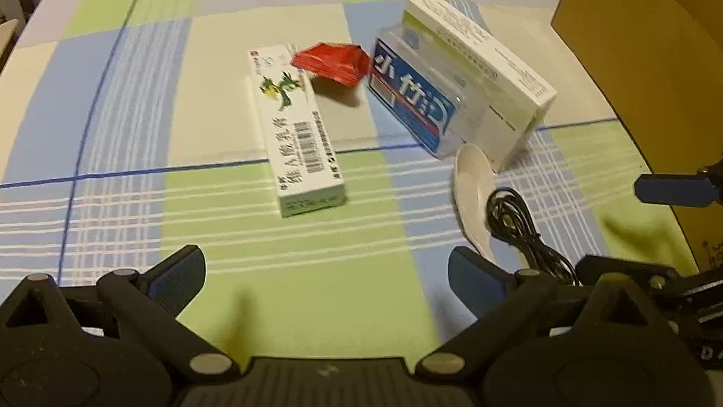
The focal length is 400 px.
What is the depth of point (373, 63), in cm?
27.2
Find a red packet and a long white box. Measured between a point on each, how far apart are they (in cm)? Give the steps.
Red packet: at (333, 63), depth ≈ 26.6 cm
Long white box: at (294, 129), depth ≈ 23.8 cm
Offset across the image ≈ 5.3 cm
Depth offset = 26.6 - 23.8 = 2.8 cm
Straight-line distance = √(offset across the image² + depth offset²) = √(5.3² + 2.8²) = 6.0 cm
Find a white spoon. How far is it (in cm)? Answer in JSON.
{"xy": [474, 198], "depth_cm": 24.4}
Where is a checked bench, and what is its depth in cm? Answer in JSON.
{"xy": [122, 92], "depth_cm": 28.2}
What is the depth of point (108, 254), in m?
0.207
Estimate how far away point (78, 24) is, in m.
0.332
